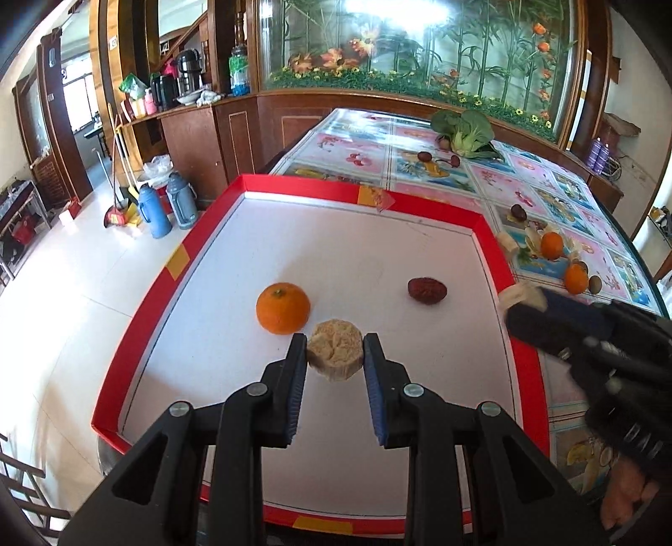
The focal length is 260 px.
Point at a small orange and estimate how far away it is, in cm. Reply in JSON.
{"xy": [283, 305], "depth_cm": 14.5}
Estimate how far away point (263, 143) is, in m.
1.344
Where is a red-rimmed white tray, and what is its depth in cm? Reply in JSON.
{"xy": [194, 342], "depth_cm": 15.1}
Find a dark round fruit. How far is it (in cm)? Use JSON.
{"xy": [519, 213], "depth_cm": 28.1}
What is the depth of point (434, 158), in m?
0.405
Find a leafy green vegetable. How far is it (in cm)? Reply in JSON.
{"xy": [470, 133], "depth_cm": 39.4}
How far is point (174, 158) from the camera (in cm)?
129.4
